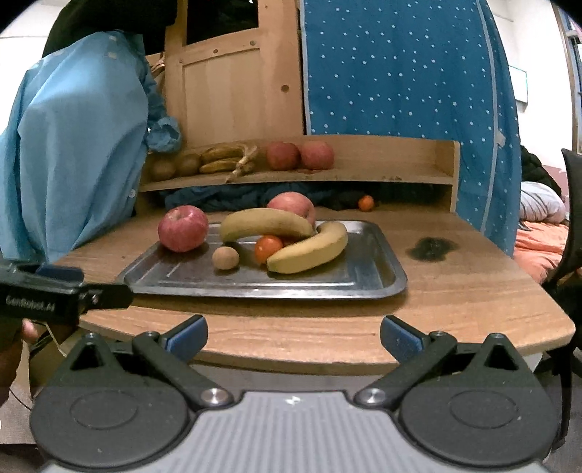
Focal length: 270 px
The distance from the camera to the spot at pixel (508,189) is 429 millimeters.
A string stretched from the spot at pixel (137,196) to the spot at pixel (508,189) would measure 825 millimeters.
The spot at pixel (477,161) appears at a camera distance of 453 millimeters.
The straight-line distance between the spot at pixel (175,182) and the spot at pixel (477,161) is 641 millimeters.
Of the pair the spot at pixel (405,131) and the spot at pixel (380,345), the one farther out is the spot at pixel (405,131).
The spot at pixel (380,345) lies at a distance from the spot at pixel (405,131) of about 502 millimeters.
